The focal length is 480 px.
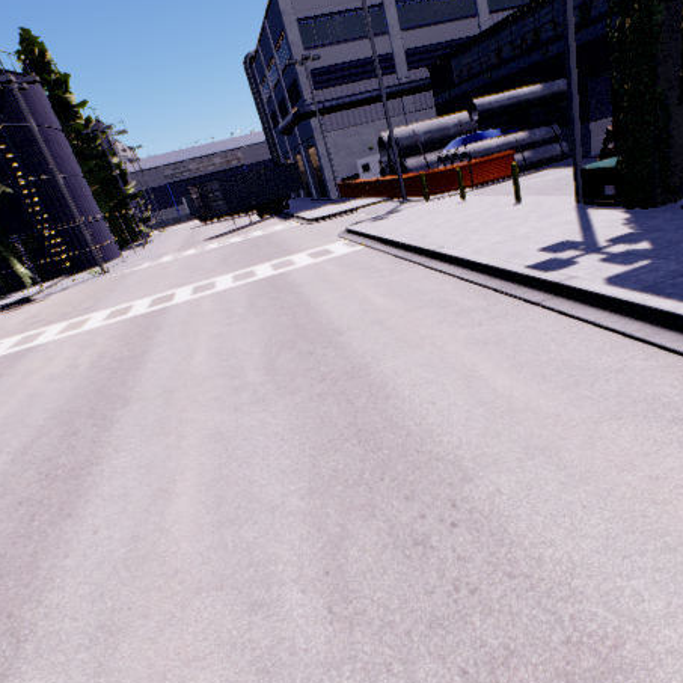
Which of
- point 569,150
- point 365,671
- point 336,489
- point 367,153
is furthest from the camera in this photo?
point 367,153

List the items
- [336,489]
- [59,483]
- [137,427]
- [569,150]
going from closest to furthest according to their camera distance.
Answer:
1. [336,489]
2. [59,483]
3. [137,427]
4. [569,150]

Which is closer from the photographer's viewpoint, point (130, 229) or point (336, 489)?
point (336, 489)

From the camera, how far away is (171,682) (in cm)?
310

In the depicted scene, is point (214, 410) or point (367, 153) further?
point (367, 153)

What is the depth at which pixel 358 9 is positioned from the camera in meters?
39.4

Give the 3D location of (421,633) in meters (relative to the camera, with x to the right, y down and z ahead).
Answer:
(0.50, 1.83, 2.84)

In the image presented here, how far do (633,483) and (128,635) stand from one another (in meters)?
3.97

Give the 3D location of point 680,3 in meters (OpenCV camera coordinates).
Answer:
(6.59, -6.51, 9.17)

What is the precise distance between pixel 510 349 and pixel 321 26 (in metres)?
41.0

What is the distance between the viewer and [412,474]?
4.37m

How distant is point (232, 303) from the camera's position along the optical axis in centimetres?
1370

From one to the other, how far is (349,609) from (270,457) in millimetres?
2427

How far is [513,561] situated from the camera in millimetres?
3126

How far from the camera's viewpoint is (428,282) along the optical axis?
412 inches

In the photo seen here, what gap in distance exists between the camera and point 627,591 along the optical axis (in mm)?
2659

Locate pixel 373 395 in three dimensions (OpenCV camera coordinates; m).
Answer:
(0.43, 0.71, 6.12)

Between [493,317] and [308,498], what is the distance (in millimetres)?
4483

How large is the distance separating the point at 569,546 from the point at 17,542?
5.41 m

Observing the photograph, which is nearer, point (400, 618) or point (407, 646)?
point (407, 646)

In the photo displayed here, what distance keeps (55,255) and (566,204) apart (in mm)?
32238

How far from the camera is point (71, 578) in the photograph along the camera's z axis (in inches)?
174

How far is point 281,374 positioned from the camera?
7.71 m
